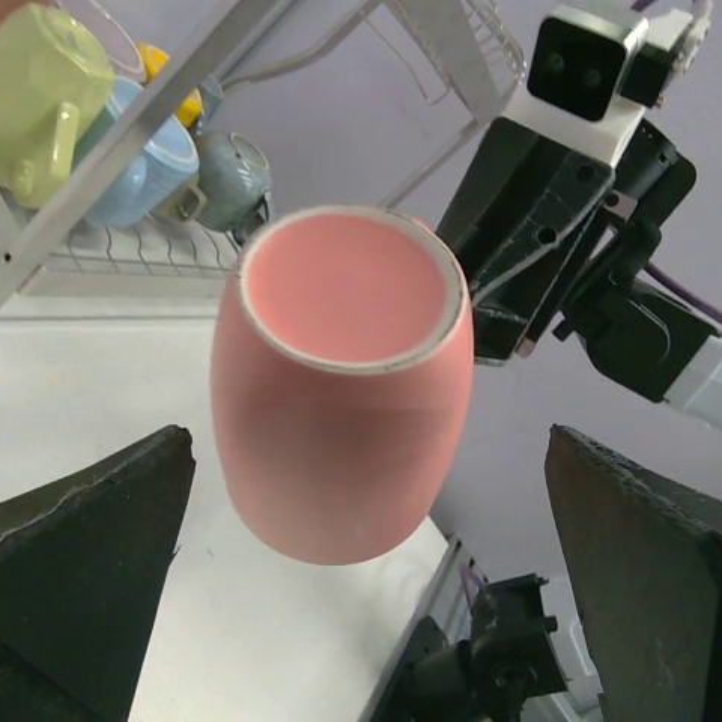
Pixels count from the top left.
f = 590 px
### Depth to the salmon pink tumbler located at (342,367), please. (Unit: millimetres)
It's about 133 mm away.

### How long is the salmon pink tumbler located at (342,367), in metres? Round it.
0.11 m, roughly.

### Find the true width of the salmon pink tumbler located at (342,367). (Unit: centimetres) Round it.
Around 7 cm across.

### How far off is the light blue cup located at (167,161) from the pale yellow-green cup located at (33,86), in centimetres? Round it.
Close to 11 cm.

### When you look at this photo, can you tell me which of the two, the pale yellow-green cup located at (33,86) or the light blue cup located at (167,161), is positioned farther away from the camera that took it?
The light blue cup, by depth.

